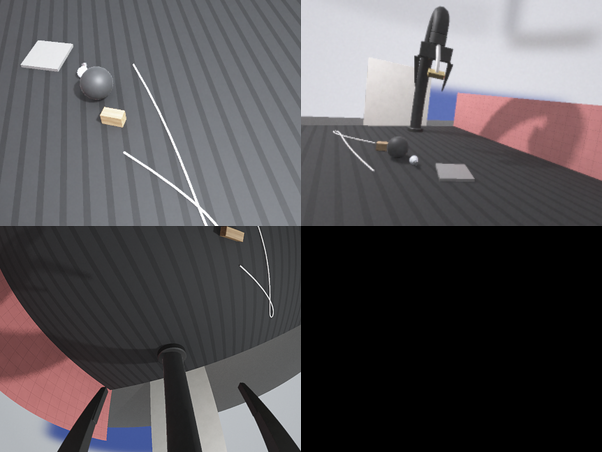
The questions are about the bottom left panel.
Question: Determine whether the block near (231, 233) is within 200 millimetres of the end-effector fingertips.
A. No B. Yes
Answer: A

